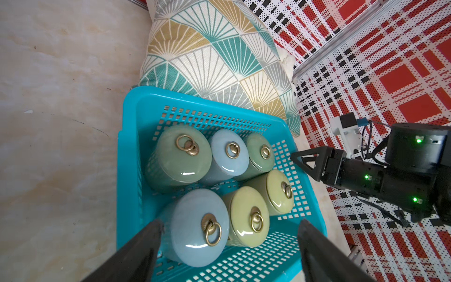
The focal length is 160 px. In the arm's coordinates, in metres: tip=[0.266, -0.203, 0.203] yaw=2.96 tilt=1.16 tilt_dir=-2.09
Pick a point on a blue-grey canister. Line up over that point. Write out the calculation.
Blue-grey canister: at (188, 220)
Going straight down, the gripper lands at: (164, 237)
Gap right in the image: about 0.019 m
Gap up in the image: about 0.017 m
Image right, in the arm's axes = (cos(yaw), sin(yaw)) = (cos(2.96), sin(2.96)) = (-0.984, 0.181)
Image up, in the arm's axes = (-sin(yaw), cos(yaw)) = (-0.181, -0.984)
Move = gap right * image right + gap up * image up = 0.019 * (-0.984, 0.181) + 0.017 * (-0.181, -0.984) = (-0.022, -0.013) m
Target = tip + move = (0.266, -0.203) + (-0.022, -0.013) = (0.244, -0.216) m
Length of the move = sqrt((-0.022)^2 + (-0.013)^2) = 0.026 m
Lined up already (within 0.02 m)? 0.026 >= 0.02, so no
